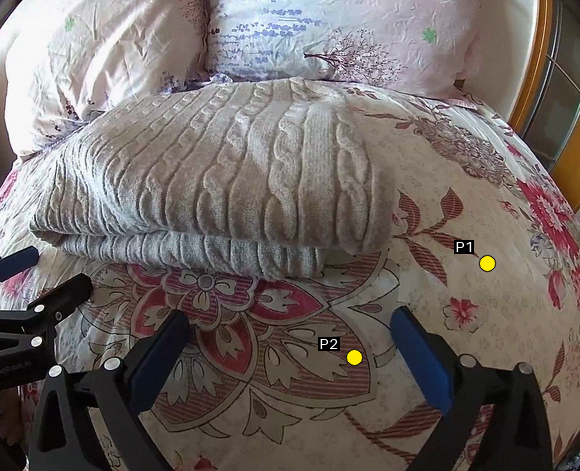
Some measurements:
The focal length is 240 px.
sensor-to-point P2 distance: 0.094 m
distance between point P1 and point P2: 0.111 m
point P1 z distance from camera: 0.119 m
